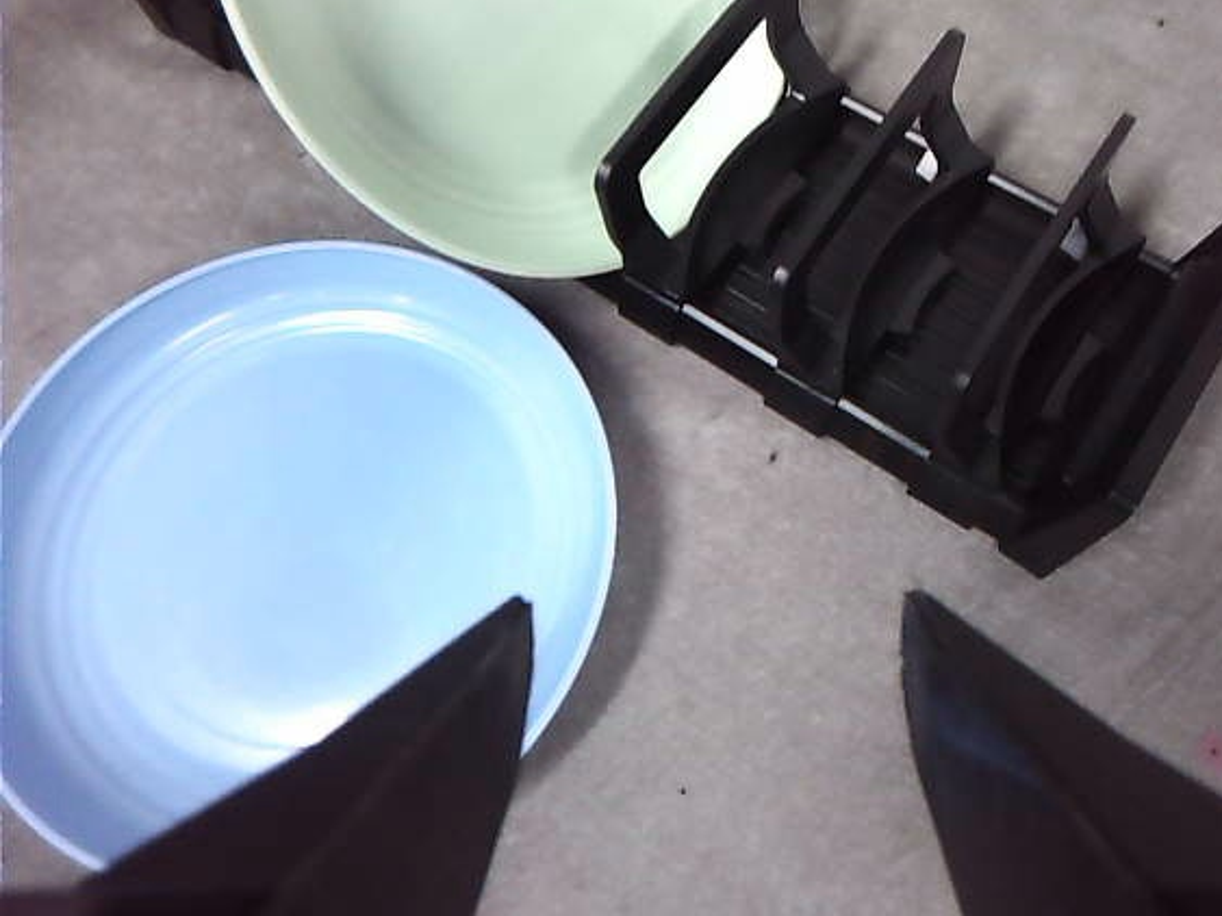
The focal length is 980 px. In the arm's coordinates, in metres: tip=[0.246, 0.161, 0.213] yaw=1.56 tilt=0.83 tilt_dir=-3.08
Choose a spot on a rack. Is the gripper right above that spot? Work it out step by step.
Rack: pixel (956, 328)
Spot straight below the gripper: (757, 767)
Error right in the image ≈ 0.070 m
Error up in the image ≈ 0.141 m
Image right, in the arm's axes = (cos(yaw), sin(yaw)) = (cos(1.56), sin(1.56)) = (0.011, 1.000)
Image up, in the arm's axes = (-sin(yaw), cos(yaw)) = (-1.000, 0.011)
Move = error right × image right + error up × image up = 0.070 × (0.011, 1.000) + 0.141 × (-1.000, 0.011) = (-0.140, 0.072) m
Target = tip + move = (0.246, 0.161) + (-0.140, 0.072) = (0.106, 0.233) m
Distance to move = √((-0.140)² + 0.072²) = 0.157 m
Lined up (within 0.02 m)? 0.157 ≥ 0.02, so no
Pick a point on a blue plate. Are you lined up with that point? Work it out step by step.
Blue plate: pixel (285, 526)
Spot straight below the gripper: (757, 767)
Error right in the image ≈ -0.151 m
Error up in the image ≈ 0.071 m
Image right, in the arm's axes = (cos(yaw), sin(yaw)) = (cos(1.56), sin(1.56)) = (0.011, 1.000)
Image up, in the arm's axes = (-sin(yaw), cos(yaw)) = (-1.000, 0.011)
Move = error right × image right + error up × image up = -0.151 × (0.011, 1.000) + 0.071 × (-1.000, 0.011) = (-0.073, -0.150) m
Target = tip + move = (0.246, 0.161) + (-0.073, -0.150) = (0.173, 0.011) m
Distance to move = √((-0.073)² + (-0.150)²) = 0.167 m
Lined up (within 0.02 m)? 0.167 ≥ 0.02, so no
